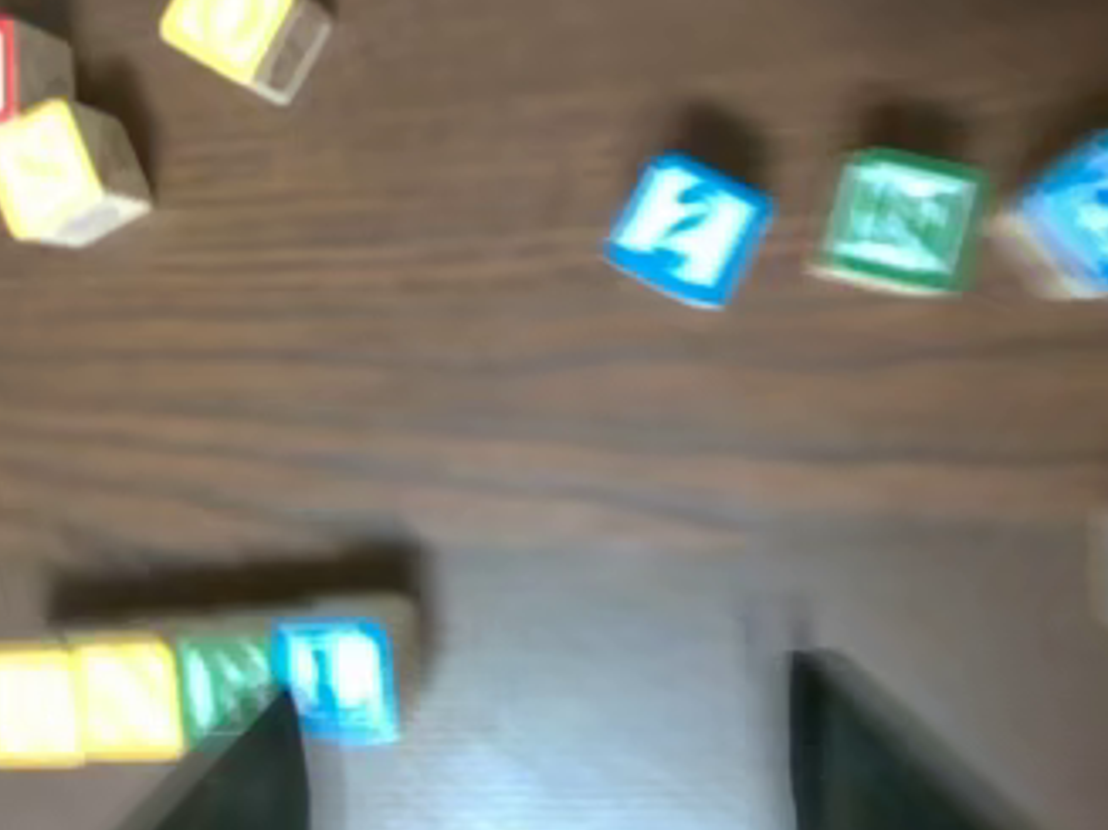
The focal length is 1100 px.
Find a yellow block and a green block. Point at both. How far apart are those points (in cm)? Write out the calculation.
Yellow block: pixel (28, 669), depth: about 30.4 cm
Green block: pixel (903, 235), depth: about 26.3 cm
Difference across the image: about 25.6 cm
Depth difference = 30.4 - 26.3 = 4.1 cm
Total distance = sqrt(difference across the image^2 + depth difference^2) = sqrt(25.6^2 + 4.1^2) = 25.9 cm
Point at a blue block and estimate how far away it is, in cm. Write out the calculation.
Position in the image: (689, 225)
Edges: (630, 201), (751, 262)
Size in pixels = sqrt((751 - 630)^2 + (262 - 201)^2) = 136 px
Physical size: about 3.3 cm
Distance from the camera = focal length * physical size / size in pixels = 1100 * 3.3 / 136 = 26.7 cm
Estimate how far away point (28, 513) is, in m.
0.340
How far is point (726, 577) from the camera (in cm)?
30.1
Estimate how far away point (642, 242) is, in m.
0.273
